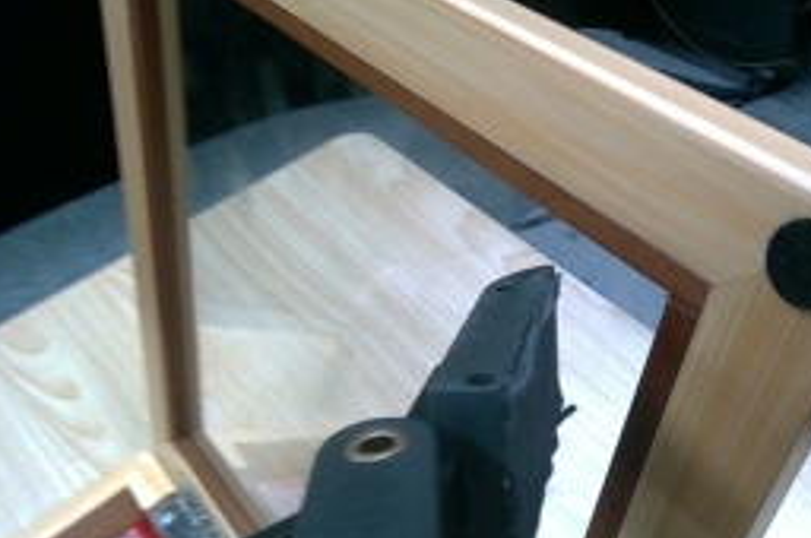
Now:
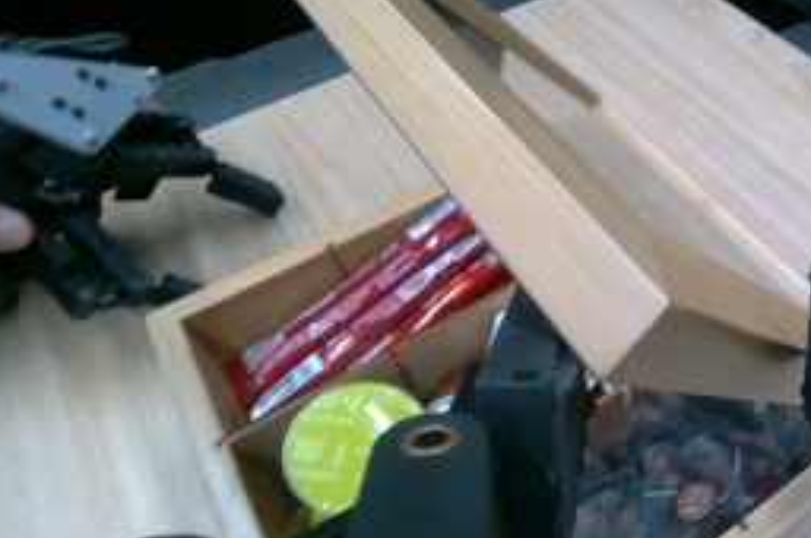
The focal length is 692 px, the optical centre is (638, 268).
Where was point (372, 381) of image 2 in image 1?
out of view
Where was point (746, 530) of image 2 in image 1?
out of view
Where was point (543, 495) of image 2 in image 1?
on the gripper
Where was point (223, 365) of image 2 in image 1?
out of view
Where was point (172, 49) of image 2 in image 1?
out of view
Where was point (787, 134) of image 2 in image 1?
hidden
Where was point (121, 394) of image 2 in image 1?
out of view
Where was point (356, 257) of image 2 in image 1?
out of view
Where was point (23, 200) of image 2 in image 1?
out of view
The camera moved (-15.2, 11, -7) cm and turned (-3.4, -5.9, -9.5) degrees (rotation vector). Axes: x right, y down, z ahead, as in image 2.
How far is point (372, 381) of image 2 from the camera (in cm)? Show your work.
In image 1: out of view, so can't triangulate
Depth: about 28.6 cm
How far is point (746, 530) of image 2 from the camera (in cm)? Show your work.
In image 1: out of view, so can't triangulate
Depth: about 24.0 cm
